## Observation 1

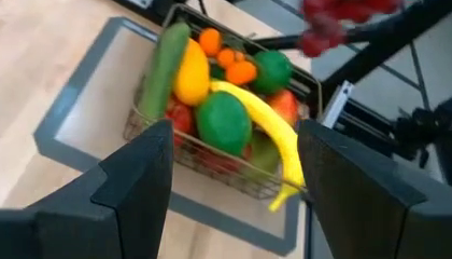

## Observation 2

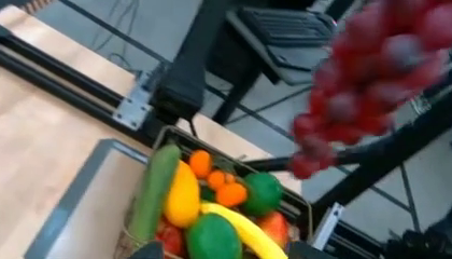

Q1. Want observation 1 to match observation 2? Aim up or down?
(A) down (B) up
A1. (B)

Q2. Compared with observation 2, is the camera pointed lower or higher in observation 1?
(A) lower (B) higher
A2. (A)

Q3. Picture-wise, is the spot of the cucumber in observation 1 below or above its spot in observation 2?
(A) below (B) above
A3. (B)

